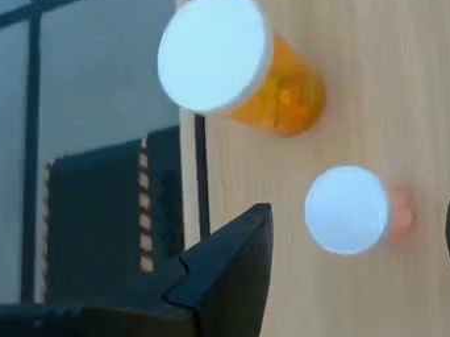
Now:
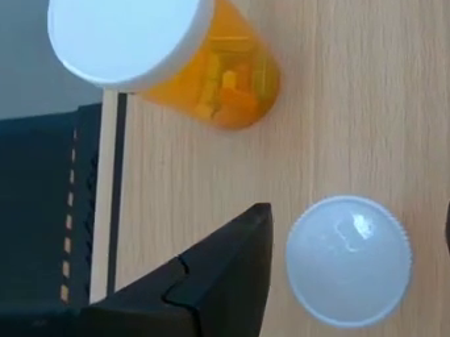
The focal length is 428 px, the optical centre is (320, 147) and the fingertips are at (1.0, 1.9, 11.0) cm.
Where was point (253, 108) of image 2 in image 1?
[305, 117]
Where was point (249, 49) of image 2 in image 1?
[298, 70]
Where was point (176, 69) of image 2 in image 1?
[250, 95]
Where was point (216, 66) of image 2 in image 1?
[274, 87]
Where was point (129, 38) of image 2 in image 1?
[217, 77]
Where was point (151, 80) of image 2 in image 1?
[234, 105]
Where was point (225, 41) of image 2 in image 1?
[280, 68]
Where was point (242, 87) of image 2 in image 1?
[296, 101]
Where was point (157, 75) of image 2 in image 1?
[238, 101]
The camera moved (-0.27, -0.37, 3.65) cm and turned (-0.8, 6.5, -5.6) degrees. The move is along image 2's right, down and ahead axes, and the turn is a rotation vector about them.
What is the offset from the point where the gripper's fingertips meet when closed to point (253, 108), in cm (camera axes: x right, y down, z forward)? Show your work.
In image 1: (305, 117)
Lens distortion: small
Corrected for the turn = (305, 117) rotated by (0.8, -6.5, 5.6) degrees = (259, 107)
Parallax in x = 259 − 253 = 6 px, too small to triangulate
Estimated depth ≈ 15.2 cm
Right of the camera = (x − centre x) × depth ÷ focal length = (253 − 320) × 15.2 ÷ 428 = -2.4 cm
Down from the camera = (y − centre y) × depth ÷ focal length = (108 − 147) × 15.2 ÷ 428 = -1.4 cm
From the fingertips = (right, down, depth) − fingertips = (-2.4, -1.4, 15.2) − (1.0, 1.9, 11.0) = (-3.4, -3.3, 4.2) cm
Between the fingers? no
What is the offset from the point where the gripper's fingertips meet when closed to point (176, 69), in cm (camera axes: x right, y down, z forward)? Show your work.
In image 1: (250, 95)
Lens distortion: small
Corrected for the turn = (250, 95) rotated by (0.8, -6.5, 5.6) degrees = (205, 78)
Parallax in x = 205 − 176 = 29 px
Pixels from centre = 205 − 320 = -115 px
Depth = (focal length × move right − pixels from centre × move ahead) ÷ parallax = (428 × (-0.27) − (-115) × 3.65) ÷ 29 = (-115.56 − (-419.75)) ÷ 29 = 304.19 ÷ 29 = 10.5 cm
Right of the camera = (x − centre x) × depth ÷ focal length = (176 − 320) × 10.5 ÷ 428 = -3.5 cm
Down from the camera = (y − centre y) × depth ÷ focal length = (69 − 147) × 10.5 ÷ 428 = -1.9 cm
From the fingertips = (right, down, depth) − fingertips = (-3.5, -1.9, 10.5) − (1.0, 1.9, 11.0) = (-4.5, -3.8, -0.5) cm
Between the fingers? no
